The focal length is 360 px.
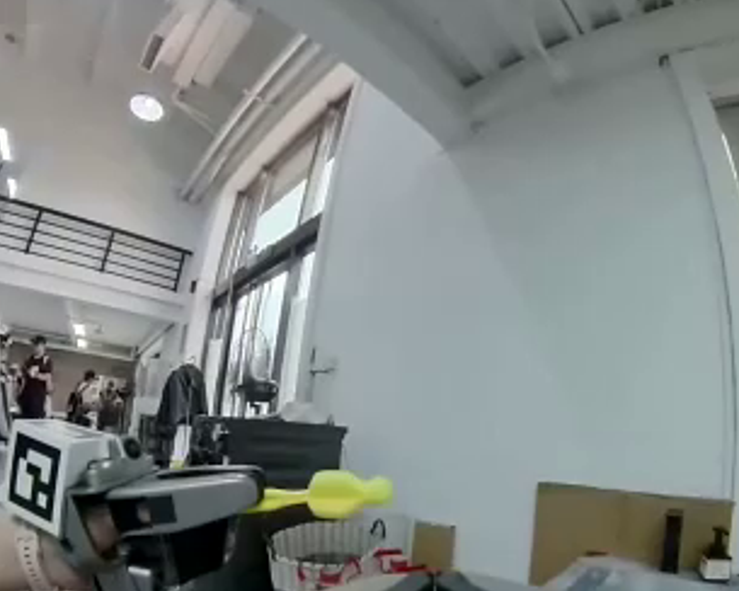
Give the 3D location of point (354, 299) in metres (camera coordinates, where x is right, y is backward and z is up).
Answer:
(-0.088, -2.233, -0.019)

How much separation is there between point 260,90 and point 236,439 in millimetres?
4863

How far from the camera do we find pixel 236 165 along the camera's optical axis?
19.452 feet

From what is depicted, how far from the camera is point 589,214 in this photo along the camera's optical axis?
1278mm

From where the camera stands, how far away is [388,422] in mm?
1681

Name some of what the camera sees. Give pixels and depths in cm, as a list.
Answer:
- brush (325,497): 21.9 cm

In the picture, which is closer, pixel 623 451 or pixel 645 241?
pixel 623 451

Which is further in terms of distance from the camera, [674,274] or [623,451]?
[674,274]

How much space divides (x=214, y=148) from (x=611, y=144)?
19.144 feet

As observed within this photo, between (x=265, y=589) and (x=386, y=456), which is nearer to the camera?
(x=265, y=589)

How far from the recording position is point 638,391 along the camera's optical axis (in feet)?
2.996

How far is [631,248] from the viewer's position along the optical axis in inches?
43.67

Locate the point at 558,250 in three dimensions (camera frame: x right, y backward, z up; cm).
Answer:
(71.7, -132.4, 20.3)

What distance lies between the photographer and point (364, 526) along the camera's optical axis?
1.251 m

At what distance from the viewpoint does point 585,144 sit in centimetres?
140.6

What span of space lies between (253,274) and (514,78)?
3.523 m

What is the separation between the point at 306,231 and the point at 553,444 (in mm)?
3040

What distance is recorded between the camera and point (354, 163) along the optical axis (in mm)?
2885
